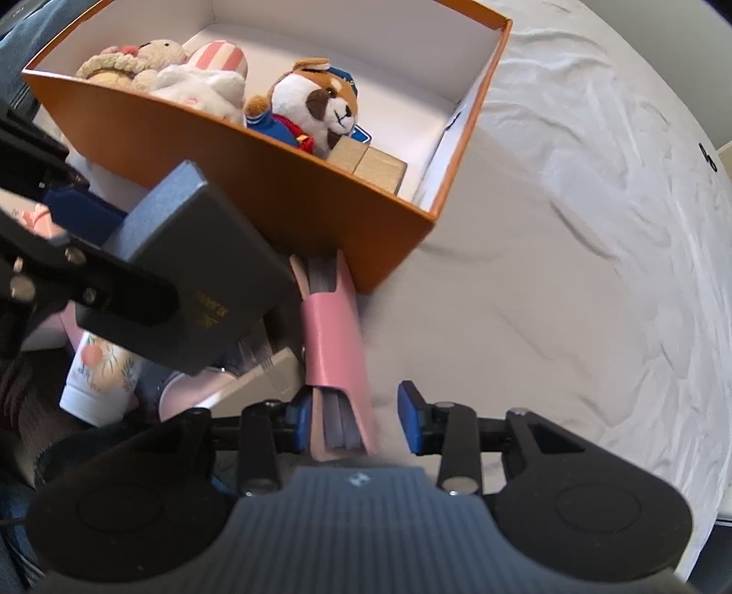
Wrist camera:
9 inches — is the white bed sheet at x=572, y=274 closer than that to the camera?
No.
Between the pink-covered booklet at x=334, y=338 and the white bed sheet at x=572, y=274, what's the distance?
roughly 10.0 inches
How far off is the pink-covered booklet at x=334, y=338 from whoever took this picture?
About 5.3 inches from the camera.
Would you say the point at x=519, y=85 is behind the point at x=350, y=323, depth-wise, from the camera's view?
Yes.
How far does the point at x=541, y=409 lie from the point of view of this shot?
Looks like 9.5 inches.
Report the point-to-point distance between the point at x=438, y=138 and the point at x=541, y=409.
Looks like 9.7 inches.
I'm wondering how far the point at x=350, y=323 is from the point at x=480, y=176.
roughly 8.1 inches
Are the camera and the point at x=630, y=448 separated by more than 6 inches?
Yes.
